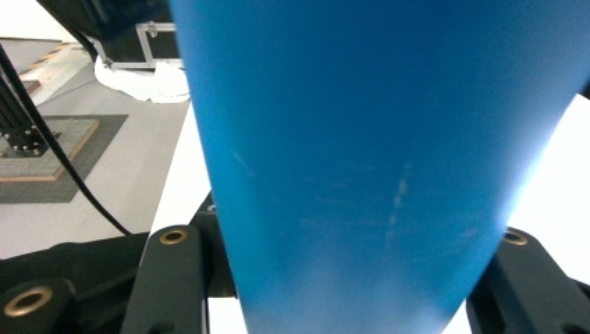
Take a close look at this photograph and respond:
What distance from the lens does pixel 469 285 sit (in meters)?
0.07

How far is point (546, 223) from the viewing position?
0.26 metres

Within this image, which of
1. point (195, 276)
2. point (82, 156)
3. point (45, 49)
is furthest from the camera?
point (45, 49)

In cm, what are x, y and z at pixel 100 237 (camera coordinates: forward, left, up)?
(102.5, 66.1, -24.1)

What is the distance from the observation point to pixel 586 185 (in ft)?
0.95

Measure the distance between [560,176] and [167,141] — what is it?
145.0cm

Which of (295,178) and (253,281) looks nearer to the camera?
(295,178)

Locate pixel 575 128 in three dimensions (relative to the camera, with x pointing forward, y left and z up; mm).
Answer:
(366, -342, 46)

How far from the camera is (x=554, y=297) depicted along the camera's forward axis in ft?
0.19

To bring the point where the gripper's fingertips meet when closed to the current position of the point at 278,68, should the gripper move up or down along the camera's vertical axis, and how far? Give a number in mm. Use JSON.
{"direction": "up", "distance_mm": 18}

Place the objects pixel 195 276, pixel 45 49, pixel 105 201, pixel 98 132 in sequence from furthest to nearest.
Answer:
pixel 45 49
pixel 98 132
pixel 105 201
pixel 195 276

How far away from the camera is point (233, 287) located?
78mm

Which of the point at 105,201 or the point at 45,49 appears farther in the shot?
the point at 45,49

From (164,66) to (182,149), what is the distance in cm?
160.9

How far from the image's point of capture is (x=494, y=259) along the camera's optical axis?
0.220 ft

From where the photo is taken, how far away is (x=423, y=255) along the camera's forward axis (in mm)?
52

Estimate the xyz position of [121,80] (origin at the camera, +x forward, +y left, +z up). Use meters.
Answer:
(1.750, 1.006, 0.504)

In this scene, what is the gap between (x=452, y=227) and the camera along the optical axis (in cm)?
4.9

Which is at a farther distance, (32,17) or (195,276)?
(32,17)

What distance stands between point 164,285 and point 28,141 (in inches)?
65.72

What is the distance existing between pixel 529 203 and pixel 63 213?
1.35m

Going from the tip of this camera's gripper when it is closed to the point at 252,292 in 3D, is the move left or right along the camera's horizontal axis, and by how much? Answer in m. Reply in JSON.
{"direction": "left", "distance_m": 0.018}

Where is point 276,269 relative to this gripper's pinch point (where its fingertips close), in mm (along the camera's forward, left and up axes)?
(-55, 12, -13)

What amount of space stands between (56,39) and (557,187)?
3274 millimetres

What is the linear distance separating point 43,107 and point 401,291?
216.6cm

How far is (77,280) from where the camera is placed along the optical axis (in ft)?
1.06

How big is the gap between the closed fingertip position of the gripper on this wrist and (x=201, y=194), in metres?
0.19
